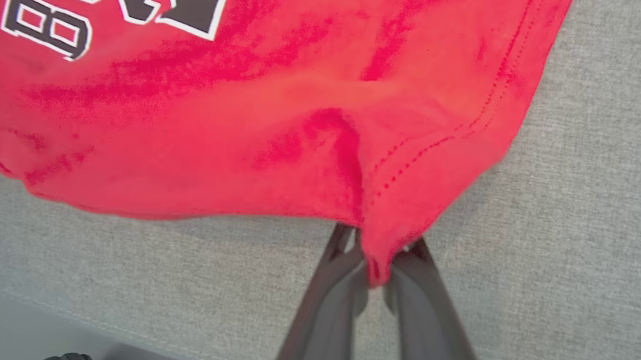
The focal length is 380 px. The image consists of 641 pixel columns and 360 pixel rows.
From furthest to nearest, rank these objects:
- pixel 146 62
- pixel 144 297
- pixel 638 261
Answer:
pixel 144 297 → pixel 146 62 → pixel 638 261

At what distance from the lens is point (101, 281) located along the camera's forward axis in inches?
8.43

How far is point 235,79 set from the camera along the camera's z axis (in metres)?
0.18

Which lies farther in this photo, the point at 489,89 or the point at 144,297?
the point at 144,297

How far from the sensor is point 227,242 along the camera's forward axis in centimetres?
18.8

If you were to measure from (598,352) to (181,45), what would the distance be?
0.23 m

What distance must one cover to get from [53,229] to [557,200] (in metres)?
0.26

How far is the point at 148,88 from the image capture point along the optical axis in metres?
0.19

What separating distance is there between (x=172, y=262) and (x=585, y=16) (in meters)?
0.23

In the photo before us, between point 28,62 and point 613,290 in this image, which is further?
point 28,62

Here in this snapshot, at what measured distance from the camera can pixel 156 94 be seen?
0.620 ft

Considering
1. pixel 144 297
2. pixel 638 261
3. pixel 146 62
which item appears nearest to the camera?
pixel 638 261

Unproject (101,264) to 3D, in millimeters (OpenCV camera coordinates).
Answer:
(-116, 45, 212)

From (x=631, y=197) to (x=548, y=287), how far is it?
51mm

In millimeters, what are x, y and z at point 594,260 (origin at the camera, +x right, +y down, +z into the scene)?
(113, 34, 144)

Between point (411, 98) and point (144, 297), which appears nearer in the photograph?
point (411, 98)

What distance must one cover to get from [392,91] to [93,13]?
0.17 metres

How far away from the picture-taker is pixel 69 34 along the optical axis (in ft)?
0.69

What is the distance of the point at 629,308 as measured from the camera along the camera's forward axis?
14.1 cm

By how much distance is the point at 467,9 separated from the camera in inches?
6.17

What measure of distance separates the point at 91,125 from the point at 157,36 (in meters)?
0.06

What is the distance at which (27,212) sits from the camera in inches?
8.83

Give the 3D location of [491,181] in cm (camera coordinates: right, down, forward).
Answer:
(7.3, 0.1, 15.5)
